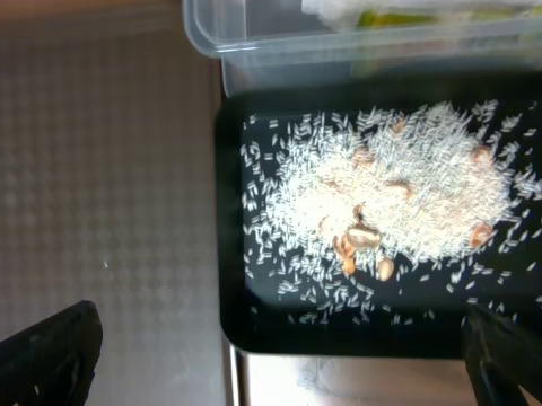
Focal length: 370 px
For the spot at pixel (46, 176) and the spot at pixel (413, 327), whose distance to the camera is larger?
=> The spot at pixel (46, 176).
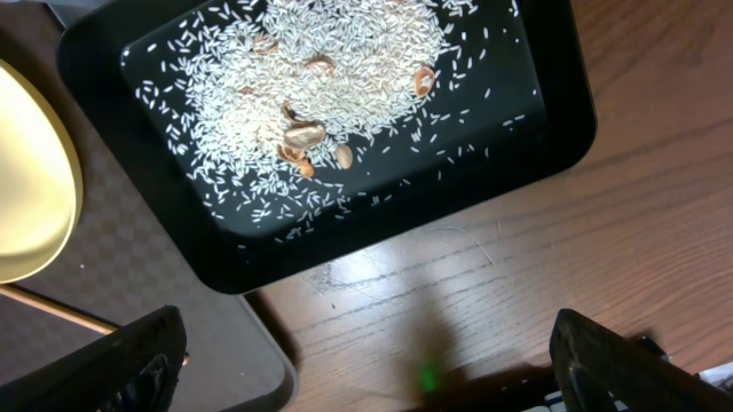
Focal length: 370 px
For the spot at pixel (80, 104) and the spot at pixel (504, 350), whose distance to the camera is larger?
=> The spot at pixel (504, 350).
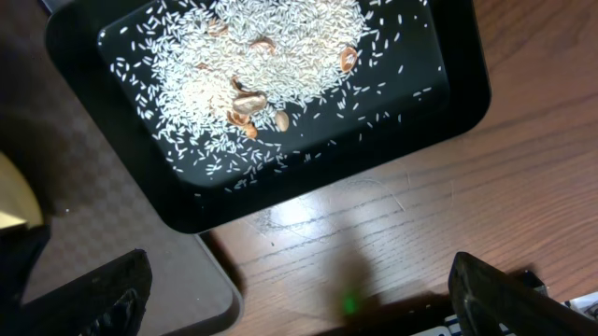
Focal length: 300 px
For the spot at pixel (242, 57) and the spot at pixel (324, 306), whose distance to the camera is larger?
=> The spot at pixel (324, 306).
